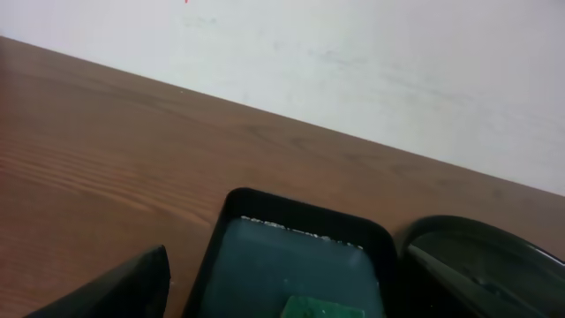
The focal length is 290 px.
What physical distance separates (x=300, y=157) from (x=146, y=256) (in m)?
0.41

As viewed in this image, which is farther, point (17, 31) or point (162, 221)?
point (17, 31)

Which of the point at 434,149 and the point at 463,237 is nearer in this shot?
the point at 463,237

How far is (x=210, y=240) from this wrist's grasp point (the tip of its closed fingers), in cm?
19.3

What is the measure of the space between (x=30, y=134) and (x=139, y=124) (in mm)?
124

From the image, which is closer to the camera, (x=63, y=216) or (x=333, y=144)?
(x=63, y=216)

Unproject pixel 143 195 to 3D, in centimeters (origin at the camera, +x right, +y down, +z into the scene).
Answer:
(-15.9, 4.0, 31.7)

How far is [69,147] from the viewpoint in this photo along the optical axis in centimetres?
34.4

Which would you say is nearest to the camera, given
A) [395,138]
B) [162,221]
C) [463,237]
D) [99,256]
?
[99,256]

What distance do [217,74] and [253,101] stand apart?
0.09m

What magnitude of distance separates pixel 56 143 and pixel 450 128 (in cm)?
70.2

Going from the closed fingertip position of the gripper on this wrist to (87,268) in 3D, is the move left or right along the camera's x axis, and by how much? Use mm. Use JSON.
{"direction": "left", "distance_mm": 164}

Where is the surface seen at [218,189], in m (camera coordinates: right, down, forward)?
(-0.086, 0.037, 0.362)

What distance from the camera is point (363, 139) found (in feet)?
2.07

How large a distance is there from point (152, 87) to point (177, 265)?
0.40m

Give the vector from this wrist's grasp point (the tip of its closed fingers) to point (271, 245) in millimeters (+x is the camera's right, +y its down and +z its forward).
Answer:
(-15, 57, 212)

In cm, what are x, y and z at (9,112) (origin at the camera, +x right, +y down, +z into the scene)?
(-35.6, -6.1, 36.4)

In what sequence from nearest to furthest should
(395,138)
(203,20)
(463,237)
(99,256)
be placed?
(99,256) → (463,237) → (203,20) → (395,138)

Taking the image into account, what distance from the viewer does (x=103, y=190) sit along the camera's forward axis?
30.7cm

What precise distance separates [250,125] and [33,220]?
13.30 inches

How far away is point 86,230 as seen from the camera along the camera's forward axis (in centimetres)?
26.4

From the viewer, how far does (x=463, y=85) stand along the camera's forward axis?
573 mm

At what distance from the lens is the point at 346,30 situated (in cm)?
50.6

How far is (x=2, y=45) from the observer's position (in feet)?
1.65

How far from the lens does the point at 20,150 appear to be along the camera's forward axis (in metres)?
0.32

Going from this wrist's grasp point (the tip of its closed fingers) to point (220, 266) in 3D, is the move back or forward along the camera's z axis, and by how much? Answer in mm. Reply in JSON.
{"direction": "forward", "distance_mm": 172}

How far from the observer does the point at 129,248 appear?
0.26 m
